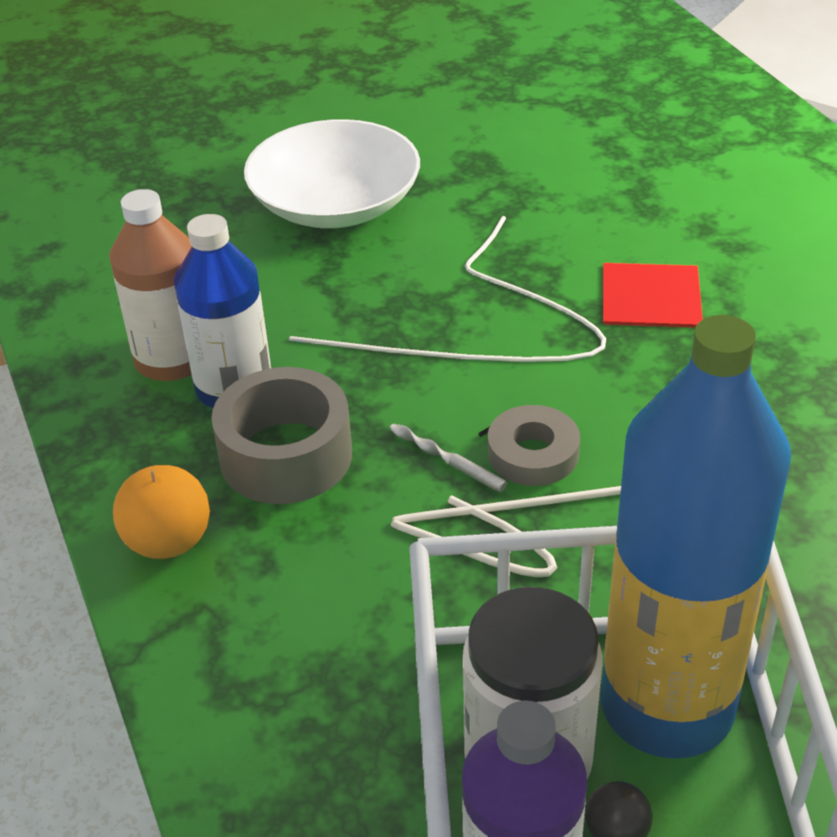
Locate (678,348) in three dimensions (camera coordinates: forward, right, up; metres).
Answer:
(1.148, 0.221, 0.060)

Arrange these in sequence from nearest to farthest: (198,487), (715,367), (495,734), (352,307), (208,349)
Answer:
(715,367) → (495,734) → (198,487) → (208,349) → (352,307)

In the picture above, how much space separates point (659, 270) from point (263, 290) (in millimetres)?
361

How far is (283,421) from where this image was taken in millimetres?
1093

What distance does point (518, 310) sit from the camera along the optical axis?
1.194 m

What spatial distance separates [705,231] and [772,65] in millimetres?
832

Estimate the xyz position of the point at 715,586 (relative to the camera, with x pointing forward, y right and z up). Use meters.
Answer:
(0.740, 0.163, -0.092)

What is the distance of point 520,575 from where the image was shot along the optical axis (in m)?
0.969

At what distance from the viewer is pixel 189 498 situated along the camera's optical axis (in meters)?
0.962

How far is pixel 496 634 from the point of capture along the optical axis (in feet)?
2.535

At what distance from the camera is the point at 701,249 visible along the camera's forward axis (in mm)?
1251

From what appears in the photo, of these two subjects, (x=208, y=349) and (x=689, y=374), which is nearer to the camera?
(x=689, y=374)

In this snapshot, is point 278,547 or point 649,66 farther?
point 649,66

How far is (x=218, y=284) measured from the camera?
1.031 metres

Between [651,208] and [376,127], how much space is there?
28.6 centimetres

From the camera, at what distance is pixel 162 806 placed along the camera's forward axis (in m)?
0.841

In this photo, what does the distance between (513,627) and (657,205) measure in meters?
0.647
